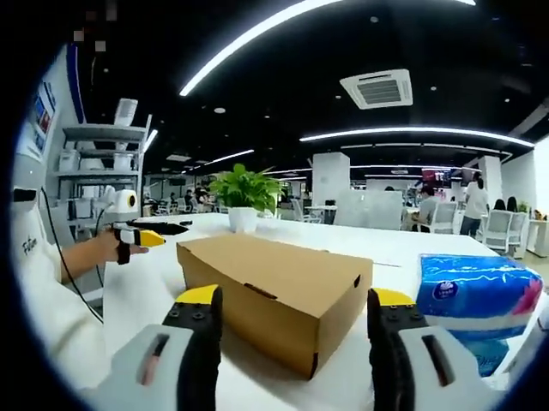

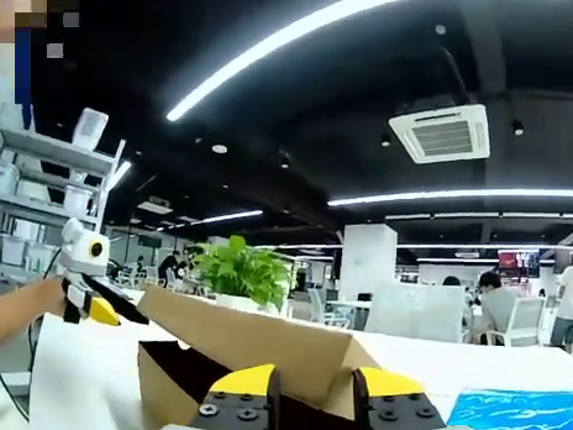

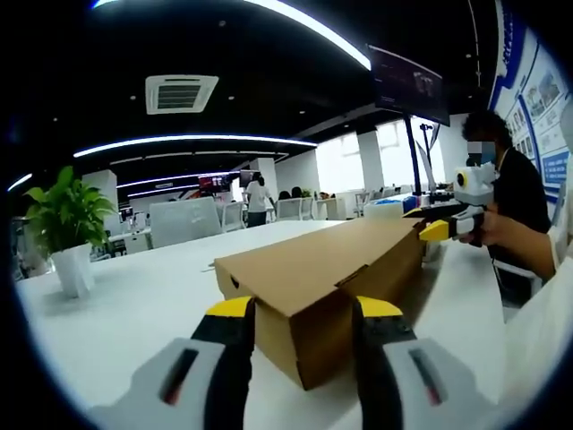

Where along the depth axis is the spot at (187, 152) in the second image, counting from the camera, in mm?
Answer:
3737
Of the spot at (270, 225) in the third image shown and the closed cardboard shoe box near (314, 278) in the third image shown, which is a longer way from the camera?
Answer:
spot at (270, 225) in the third image shown
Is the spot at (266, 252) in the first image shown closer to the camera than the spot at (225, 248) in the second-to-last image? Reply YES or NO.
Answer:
YES.
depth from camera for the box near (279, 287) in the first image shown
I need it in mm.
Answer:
157
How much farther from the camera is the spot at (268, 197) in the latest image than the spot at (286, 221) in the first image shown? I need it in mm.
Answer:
2277
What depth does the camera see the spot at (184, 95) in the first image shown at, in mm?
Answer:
2070
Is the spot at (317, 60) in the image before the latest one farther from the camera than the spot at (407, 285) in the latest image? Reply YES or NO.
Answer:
YES.
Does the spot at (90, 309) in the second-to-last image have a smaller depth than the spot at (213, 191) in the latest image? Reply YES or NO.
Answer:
YES.
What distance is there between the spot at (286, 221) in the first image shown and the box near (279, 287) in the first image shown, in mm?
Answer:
1181
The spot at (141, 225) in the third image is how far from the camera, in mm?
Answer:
3462
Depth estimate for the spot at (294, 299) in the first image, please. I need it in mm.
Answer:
136
